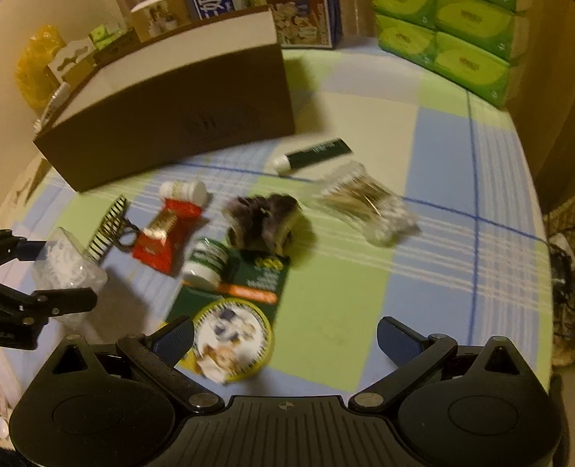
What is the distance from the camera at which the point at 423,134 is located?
0.941ft

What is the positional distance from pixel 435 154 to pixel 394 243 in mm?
128

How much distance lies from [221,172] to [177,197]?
0.203 ft

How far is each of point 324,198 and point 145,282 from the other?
180 mm

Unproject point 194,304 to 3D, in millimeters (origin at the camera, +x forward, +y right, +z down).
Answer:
(213, -75, 57)

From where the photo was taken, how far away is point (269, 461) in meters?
0.037

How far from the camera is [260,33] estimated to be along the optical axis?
391mm

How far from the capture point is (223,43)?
1.308 ft

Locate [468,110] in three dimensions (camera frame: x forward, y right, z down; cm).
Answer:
(30.7, 25.3, -17.7)

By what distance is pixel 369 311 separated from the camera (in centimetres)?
19.3

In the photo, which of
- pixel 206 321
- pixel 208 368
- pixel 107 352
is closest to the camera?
pixel 107 352

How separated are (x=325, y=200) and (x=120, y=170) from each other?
0.896 ft

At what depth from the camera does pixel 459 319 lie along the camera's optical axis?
0.576ft

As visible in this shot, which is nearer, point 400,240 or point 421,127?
point 400,240

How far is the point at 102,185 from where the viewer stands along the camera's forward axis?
33.6cm

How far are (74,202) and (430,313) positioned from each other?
1.521 feet

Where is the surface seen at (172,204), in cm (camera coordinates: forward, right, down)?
(26.3, -11.4, -3.0)

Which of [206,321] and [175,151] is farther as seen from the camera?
[175,151]

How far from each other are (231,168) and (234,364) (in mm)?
206

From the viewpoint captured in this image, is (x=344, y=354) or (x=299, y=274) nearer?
(x=344, y=354)

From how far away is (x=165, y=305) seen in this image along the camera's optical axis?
21.8 cm

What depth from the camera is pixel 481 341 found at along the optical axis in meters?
0.162

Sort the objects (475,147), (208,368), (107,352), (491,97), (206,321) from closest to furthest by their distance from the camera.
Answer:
(107,352) < (208,368) < (206,321) < (475,147) < (491,97)
